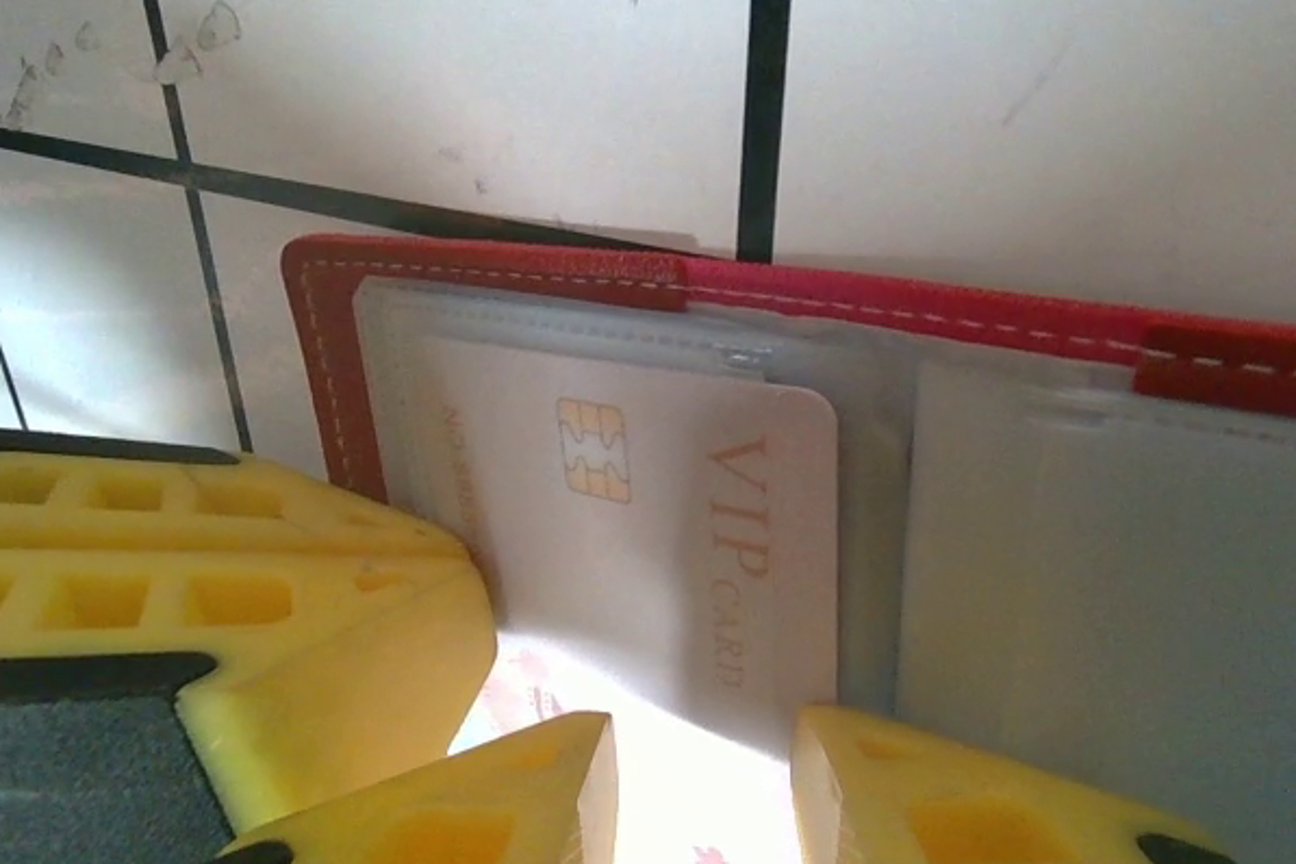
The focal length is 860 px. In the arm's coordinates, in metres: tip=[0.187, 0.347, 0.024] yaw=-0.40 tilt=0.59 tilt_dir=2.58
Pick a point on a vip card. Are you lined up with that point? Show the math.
Vip card: pixel (648, 537)
Going straight down, the gripper lands at: (737, 721)
Offset right in the picture ~ -0.011 m
Offset up in the picture ~ 0.021 m
Picture right, in the arm's axes = (cos(yaw), sin(yaw)) = (cos(-0.40), sin(-0.40)) = (0.921, -0.389)
Picture up, in the arm's axes = (-sin(yaw), cos(yaw)) = (0.389, 0.921)
Move = offset right * picture right + offset up * picture up = -0.011 * (0.921, -0.389) + 0.021 * (0.389, 0.921) = (-0.002, 0.024) m
Goal = tip + move = (0.187, 0.347) + (-0.002, 0.024) = (0.185, 0.371) m
Distance to move = sqrt((-0.002)**2 + 0.024**2) = 0.024 m
Lined up (within 0.02 m)? 0.024 >= 0.02, so no
